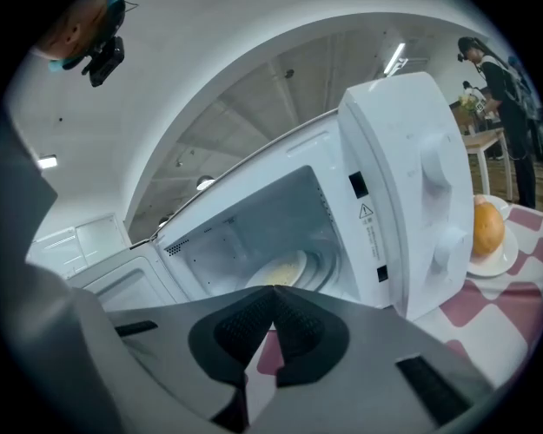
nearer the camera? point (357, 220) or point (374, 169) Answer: point (374, 169)
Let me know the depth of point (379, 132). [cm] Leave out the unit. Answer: 6.1
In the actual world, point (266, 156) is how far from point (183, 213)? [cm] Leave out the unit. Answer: 13.2
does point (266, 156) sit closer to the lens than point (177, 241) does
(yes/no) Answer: Yes
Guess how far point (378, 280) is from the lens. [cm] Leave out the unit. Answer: 11.5
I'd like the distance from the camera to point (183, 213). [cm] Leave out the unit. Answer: 15.9
